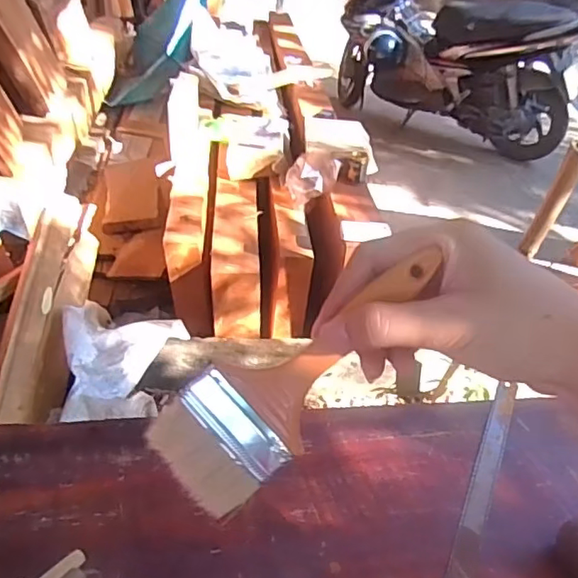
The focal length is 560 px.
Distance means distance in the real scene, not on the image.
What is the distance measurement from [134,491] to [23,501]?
8.6 cm

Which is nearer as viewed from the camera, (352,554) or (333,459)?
(352,554)

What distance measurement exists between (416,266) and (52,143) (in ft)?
8.94

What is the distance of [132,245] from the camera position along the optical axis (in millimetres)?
2340

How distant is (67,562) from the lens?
0.38 meters

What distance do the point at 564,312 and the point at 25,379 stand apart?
1.53 m

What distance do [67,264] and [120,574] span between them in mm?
1561

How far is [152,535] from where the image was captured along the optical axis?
1.343ft

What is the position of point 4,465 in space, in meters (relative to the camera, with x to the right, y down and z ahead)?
(-0.242, 0.151, 0.460)

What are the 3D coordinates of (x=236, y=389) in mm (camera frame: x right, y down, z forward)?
(-29, 56, 301)

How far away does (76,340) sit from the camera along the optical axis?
1.57 m

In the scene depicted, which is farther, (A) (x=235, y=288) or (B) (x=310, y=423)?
(A) (x=235, y=288)

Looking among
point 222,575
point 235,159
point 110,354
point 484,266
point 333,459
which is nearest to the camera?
point 484,266

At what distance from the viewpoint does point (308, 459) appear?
0.48m

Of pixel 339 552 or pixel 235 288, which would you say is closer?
pixel 339 552

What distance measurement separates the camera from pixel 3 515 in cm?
41.7

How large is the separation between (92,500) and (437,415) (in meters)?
0.33

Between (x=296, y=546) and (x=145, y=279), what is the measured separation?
183.1cm

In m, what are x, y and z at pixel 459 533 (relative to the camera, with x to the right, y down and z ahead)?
(0.137, 0.197, 0.420)

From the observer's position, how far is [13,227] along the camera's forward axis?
6.962 feet

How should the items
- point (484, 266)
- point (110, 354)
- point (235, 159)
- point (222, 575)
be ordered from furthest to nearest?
point (235, 159)
point (110, 354)
point (222, 575)
point (484, 266)

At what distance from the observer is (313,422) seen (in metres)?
0.52

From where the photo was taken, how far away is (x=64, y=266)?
5.876ft
